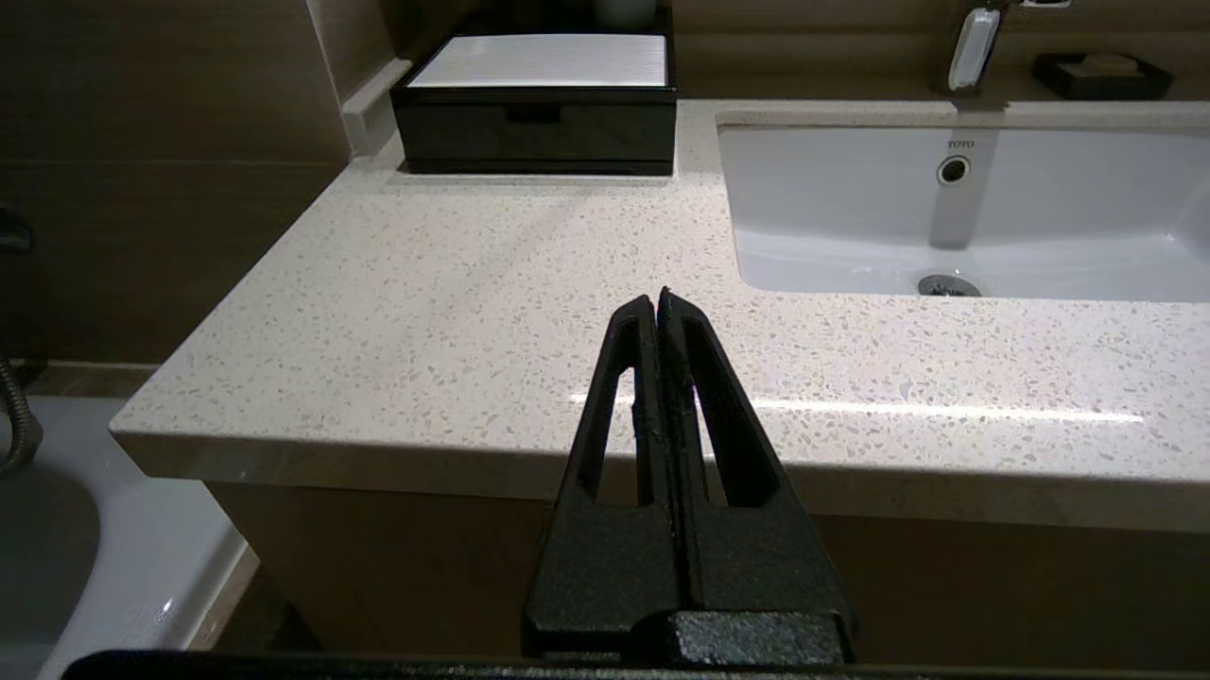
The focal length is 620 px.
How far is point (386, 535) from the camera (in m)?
0.361
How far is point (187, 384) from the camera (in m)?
0.323
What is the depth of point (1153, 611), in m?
0.335
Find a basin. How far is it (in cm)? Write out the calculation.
Location: (851, 189)
Edges: (964, 130), (964, 277)
Size in the image = 277 - 130 = 147 px
True size ≈ 14.6 cm
Depth = focal length × true size / size in the image = 620 × 14.6 / 147 = 61.6 cm
